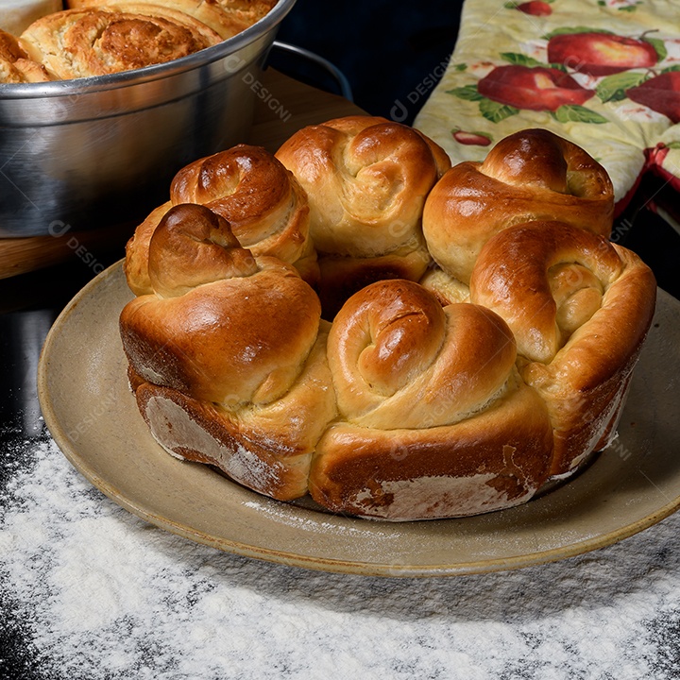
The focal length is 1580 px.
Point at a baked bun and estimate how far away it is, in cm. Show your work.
Pixel: (382, 345)
Edge pixels: (128, 283), (626, 385)
Size in the image = √((626 − 128)² + (385 − 283)²) = 508 px
Physical size ≈ 21.5 cm
Depth = focal length × physical size / size in the image = 1580 × 21.5 / 508 = 66.9 cm
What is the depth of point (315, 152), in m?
0.742
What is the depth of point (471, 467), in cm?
66.0
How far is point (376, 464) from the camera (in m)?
0.659
